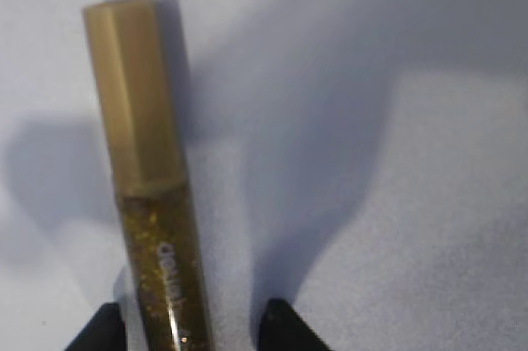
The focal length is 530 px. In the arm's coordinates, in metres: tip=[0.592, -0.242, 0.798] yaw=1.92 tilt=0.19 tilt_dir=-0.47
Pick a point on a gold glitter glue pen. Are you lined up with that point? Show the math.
Gold glitter glue pen: pixel (147, 164)
Where the gripper would land: (189, 317)
Gap right in the picture ≈ -0.007 m
Gap up in the picture ≈ 0.042 m
Picture right, in the arm's axes = (cos(yaw), sin(yaw)) = (cos(1.92), sin(1.92)) = (-0.342, 0.940)
Picture up, in the arm's axes = (-sin(yaw), cos(yaw)) = (-0.940, -0.342)
Move = gap right × picture right + gap up × picture up = -0.007 × (-0.342, 0.940) + 0.042 × (-0.940, -0.342) = (-0.037, -0.021) m
Goal = tip + move = (0.592, -0.242) + (-0.037, -0.021) = (0.555, -0.263) m
Length of the move = √((-0.037)² + (-0.021)²) = 0.043 m
Lined up (within 0.02 m)? 0.043 ≥ 0.02, so no
